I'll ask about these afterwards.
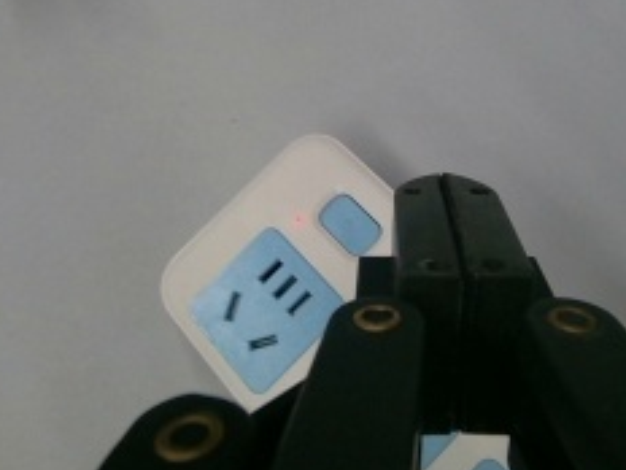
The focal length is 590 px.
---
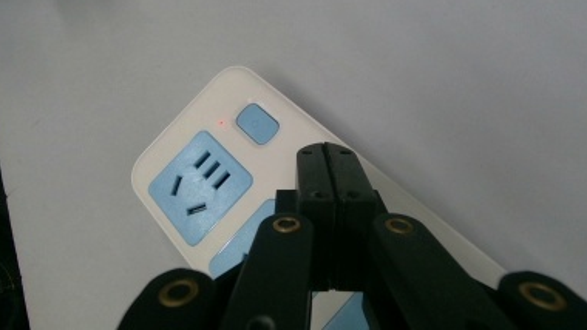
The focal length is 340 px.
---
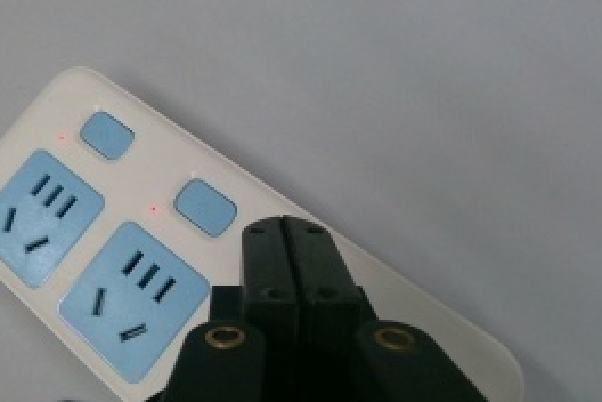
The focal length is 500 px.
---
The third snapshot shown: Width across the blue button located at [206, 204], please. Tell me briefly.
The blue button located at [206, 204]: about 11 mm.
